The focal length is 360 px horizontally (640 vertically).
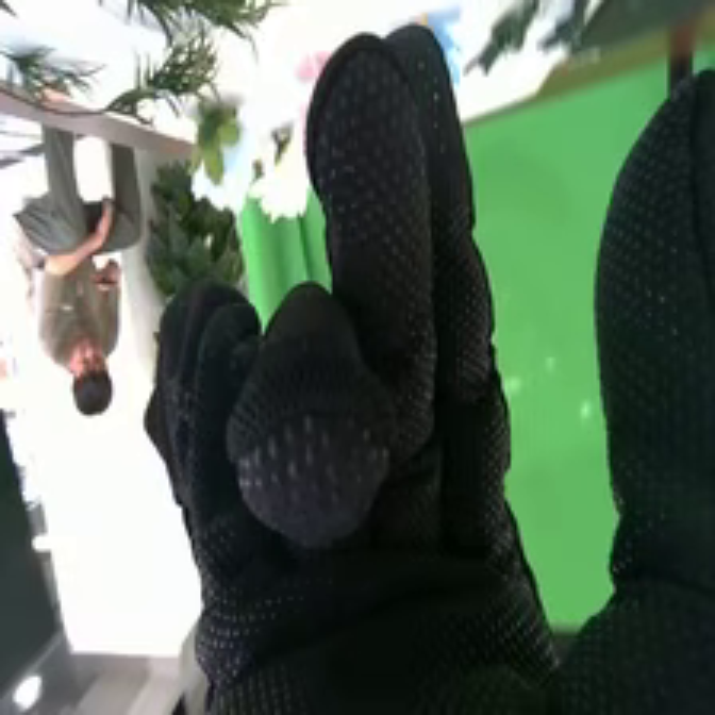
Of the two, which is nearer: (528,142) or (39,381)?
(528,142)

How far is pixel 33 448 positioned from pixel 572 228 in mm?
3718

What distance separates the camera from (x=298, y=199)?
323 millimetres

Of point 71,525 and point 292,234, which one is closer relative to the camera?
point 292,234

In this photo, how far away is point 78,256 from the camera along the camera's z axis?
182.2 centimetres

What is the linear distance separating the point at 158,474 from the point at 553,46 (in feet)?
10.294

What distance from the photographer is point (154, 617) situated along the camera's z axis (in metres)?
2.882

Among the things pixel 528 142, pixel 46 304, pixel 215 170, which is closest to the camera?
pixel 215 170

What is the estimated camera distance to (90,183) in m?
2.183

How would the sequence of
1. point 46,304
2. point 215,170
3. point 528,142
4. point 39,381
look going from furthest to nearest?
1. point 39,381
2. point 46,304
3. point 528,142
4. point 215,170

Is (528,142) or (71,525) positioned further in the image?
(71,525)

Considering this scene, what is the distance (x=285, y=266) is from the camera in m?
1.497

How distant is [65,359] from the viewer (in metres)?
1.856

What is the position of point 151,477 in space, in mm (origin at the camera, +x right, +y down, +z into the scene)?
(-1634, 537, 2796)

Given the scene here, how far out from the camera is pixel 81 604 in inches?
116.01

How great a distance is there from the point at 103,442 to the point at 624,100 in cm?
335.0

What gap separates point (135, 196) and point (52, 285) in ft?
1.665

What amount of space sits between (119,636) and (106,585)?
0.862 ft

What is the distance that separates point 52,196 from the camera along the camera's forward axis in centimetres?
174.6

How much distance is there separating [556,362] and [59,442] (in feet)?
11.221

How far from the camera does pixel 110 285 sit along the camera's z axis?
2008 millimetres

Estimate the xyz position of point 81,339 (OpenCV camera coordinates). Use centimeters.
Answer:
(-148.8, -4.5, 190.1)

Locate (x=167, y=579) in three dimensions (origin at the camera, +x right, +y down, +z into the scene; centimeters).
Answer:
(-154.4, 100.8, 285.8)
